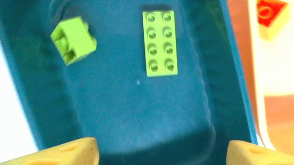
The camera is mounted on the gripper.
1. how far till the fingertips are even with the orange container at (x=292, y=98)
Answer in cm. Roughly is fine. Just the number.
14
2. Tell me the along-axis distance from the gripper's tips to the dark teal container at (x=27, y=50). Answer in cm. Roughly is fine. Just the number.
8
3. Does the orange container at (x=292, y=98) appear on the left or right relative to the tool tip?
right
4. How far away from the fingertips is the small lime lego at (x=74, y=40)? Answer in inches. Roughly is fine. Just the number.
5
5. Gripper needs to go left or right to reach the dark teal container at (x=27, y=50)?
left
